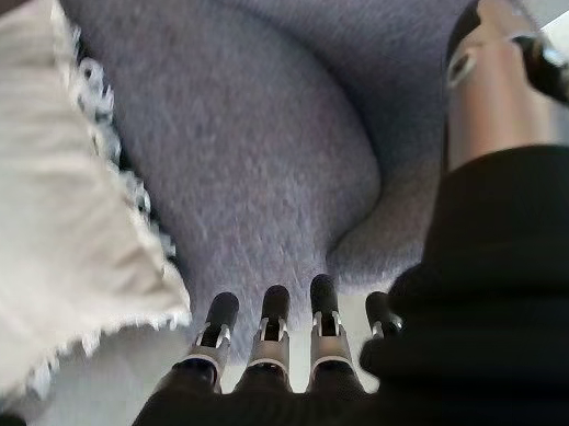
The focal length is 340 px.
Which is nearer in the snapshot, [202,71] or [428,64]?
[202,71]

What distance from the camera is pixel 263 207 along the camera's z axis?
0.47 metres

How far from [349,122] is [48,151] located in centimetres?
58.2

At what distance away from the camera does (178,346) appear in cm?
69.7

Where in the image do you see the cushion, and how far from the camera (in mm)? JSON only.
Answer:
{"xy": [48, 196], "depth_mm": 367}

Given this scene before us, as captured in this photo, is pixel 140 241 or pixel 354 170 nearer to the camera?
pixel 140 241

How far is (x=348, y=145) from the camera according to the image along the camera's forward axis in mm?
717

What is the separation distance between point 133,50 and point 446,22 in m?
0.63

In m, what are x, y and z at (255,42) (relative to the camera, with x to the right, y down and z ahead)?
(-0.051, -0.310, 0.615)

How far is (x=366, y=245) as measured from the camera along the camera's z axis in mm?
503

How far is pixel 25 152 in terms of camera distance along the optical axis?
367 millimetres

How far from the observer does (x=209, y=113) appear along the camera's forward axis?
18.47 inches

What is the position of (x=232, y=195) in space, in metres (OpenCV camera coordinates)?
(-0.067, -0.023, 0.448)

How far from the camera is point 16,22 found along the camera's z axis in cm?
38.7

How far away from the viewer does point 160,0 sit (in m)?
0.49

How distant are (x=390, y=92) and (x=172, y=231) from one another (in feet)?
2.07

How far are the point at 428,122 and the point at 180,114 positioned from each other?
1.813 feet
